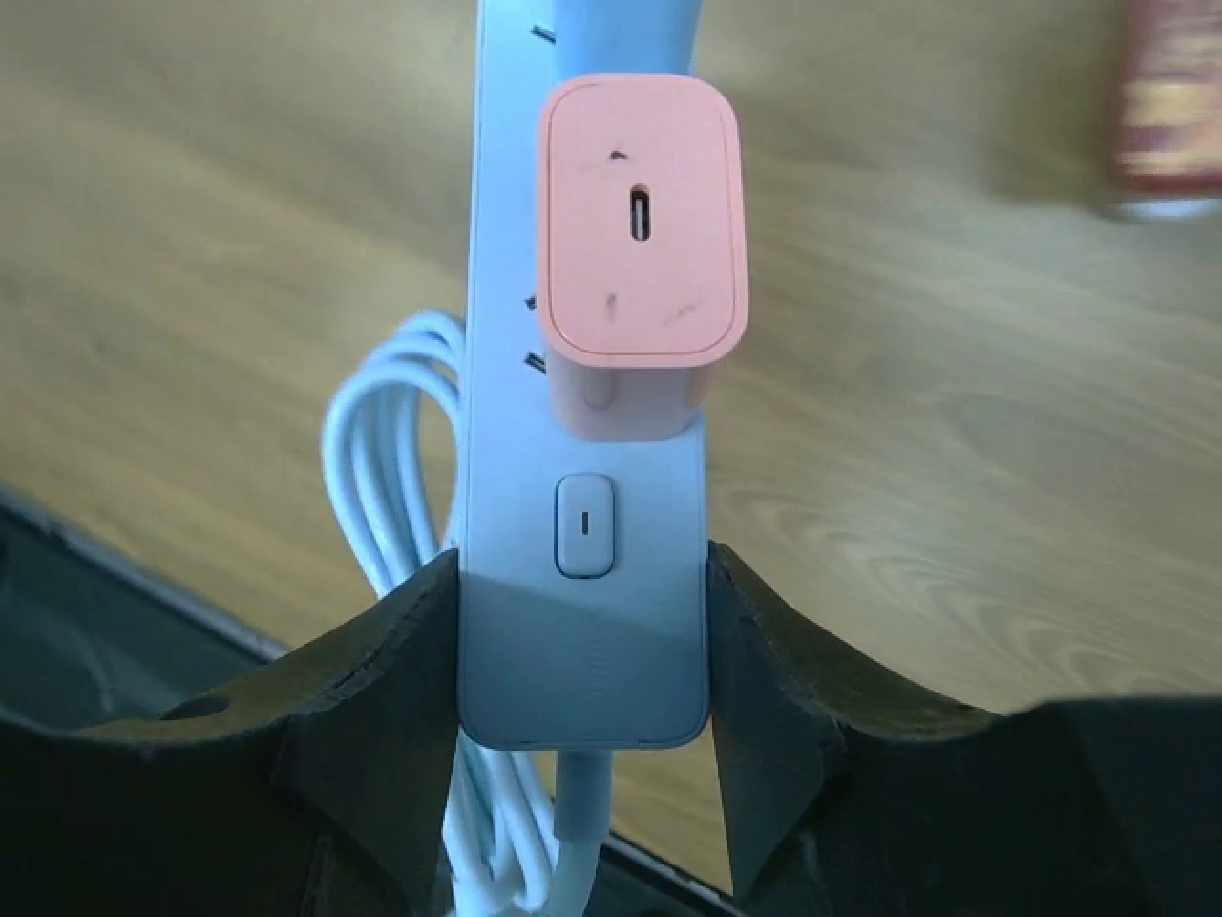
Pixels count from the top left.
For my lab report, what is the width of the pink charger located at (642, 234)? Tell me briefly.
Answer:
Just about 28 millimetres.
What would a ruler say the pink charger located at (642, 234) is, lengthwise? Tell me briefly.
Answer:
Around 55 millimetres long.
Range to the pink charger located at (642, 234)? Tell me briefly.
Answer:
Around 103 millimetres.
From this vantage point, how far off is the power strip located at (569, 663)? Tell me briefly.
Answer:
124 millimetres from the camera.
